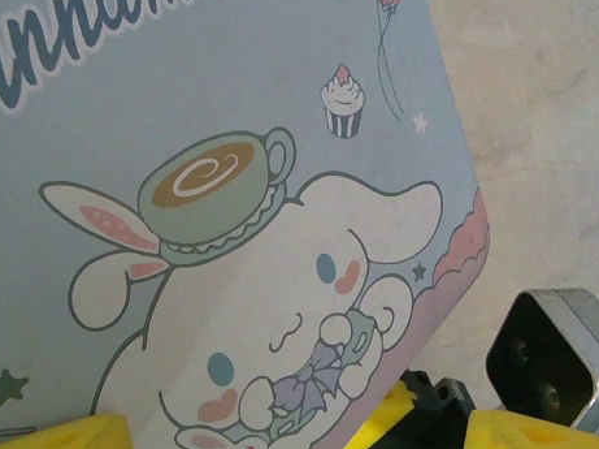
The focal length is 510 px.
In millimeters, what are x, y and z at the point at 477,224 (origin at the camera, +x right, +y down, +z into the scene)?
(57, 0, 163)

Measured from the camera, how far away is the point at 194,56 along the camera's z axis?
3.71 inches

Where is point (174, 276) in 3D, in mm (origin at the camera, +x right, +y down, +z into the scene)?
(-23, 10, 95)

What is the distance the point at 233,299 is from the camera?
10.4 cm

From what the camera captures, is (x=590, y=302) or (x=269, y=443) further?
(x=590, y=302)

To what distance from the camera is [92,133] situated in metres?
0.083

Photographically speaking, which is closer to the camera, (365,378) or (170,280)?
(170,280)

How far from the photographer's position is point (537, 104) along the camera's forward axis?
0.344 metres

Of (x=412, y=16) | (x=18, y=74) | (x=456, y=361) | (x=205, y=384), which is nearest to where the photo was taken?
(x=18, y=74)

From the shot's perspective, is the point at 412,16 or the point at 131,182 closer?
the point at 131,182

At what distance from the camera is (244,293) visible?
10.6cm

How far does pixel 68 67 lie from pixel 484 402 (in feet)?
1.063

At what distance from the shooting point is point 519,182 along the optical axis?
335mm

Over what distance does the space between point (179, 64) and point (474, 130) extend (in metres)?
0.239

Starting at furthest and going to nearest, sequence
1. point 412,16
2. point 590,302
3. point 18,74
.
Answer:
point 590,302, point 412,16, point 18,74

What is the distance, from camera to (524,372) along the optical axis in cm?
16.4

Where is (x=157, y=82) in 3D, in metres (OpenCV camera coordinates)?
(-0.025, -0.025, 0.090)

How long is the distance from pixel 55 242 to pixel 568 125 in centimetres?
38.8

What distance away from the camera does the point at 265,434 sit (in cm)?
11.3

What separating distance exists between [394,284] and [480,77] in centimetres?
20.2

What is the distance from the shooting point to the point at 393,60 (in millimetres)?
130

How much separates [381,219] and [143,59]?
71 millimetres
